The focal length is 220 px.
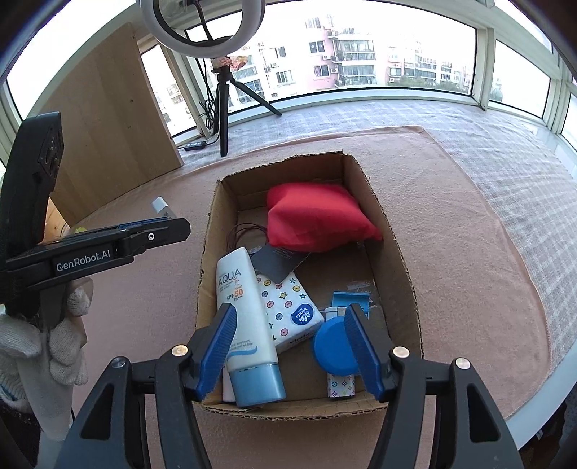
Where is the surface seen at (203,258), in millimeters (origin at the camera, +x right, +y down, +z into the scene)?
(-81, 8, 200)

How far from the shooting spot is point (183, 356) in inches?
2.71

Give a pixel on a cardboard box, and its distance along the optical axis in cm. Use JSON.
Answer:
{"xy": [391, 249], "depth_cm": 17.5}

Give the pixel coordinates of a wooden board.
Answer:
(105, 141)

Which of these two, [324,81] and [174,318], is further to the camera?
[324,81]

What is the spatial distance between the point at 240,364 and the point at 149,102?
50.2 cm

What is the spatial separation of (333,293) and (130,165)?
0.538m

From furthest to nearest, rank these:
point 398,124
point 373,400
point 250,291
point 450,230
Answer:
point 398,124 → point 450,230 → point 250,291 → point 373,400

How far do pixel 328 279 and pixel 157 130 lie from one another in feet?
1.511

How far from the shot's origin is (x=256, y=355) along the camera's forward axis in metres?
0.147

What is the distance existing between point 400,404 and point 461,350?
0.609ft

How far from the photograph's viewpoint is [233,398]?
148 mm

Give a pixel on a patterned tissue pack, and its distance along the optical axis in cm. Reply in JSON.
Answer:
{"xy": [285, 305], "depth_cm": 18.8}

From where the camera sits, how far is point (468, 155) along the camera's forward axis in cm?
30.1

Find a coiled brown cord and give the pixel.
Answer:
(245, 233)

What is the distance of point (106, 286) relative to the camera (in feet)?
0.983

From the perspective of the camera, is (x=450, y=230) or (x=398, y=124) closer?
(x=450, y=230)

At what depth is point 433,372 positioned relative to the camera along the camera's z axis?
6.2cm

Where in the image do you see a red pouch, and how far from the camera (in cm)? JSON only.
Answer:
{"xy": [316, 217], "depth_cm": 19.4}

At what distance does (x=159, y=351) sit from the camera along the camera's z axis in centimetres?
22.0

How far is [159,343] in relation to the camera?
226mm

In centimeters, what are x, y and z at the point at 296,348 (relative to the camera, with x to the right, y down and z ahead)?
(0.7, 9.1, 19.4)

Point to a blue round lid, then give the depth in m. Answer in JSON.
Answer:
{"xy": [334, 348], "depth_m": 0.155}
